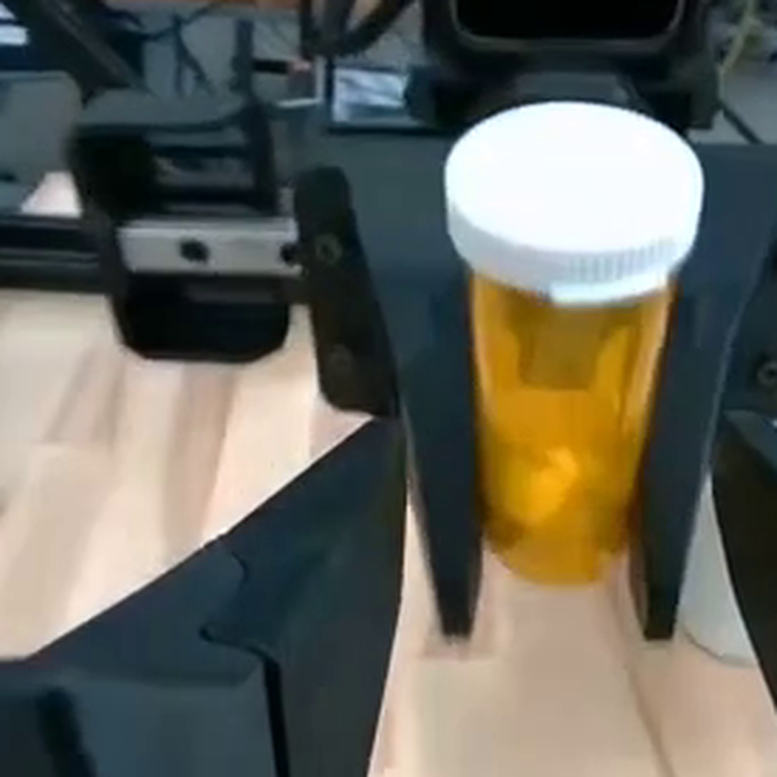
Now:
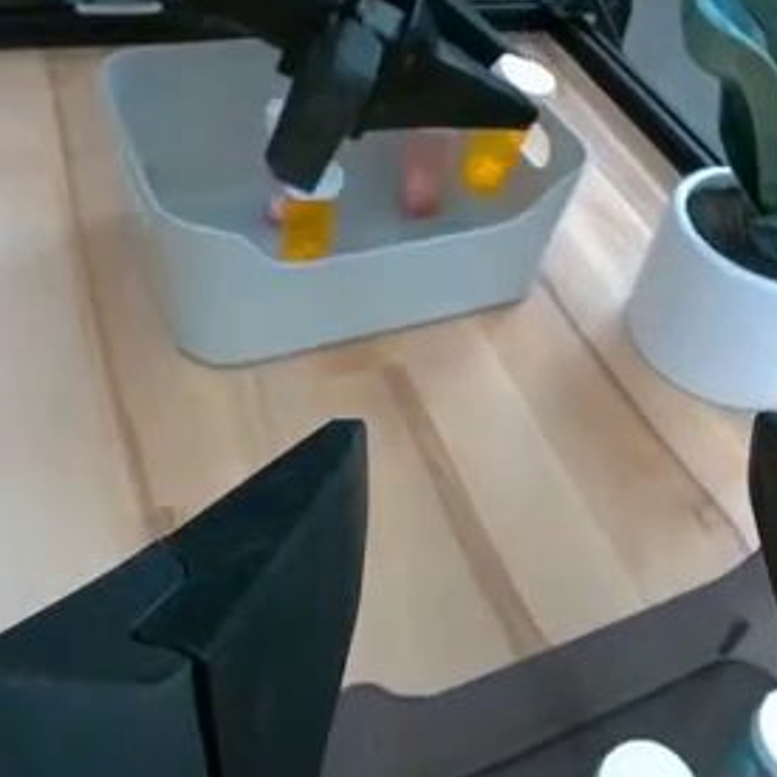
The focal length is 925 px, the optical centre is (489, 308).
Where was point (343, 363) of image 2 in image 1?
out of view
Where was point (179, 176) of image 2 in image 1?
hidden
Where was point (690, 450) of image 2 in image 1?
out of view
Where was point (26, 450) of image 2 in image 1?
[559, 711]
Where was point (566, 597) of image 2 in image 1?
out of view
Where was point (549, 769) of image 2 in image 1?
out of view
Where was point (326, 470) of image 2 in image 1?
on the gripper
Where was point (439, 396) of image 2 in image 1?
out of view
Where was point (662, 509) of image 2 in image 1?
out of view
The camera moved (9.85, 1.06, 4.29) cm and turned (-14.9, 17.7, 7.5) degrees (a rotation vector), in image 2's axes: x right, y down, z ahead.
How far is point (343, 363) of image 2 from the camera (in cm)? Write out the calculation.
In image 1: out of view, so can't triangulate
Depth ≈ 40.5 cm
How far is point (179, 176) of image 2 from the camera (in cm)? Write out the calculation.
In image 1: hidden, so can't triangulate
Depth ≈ 45.9 cm
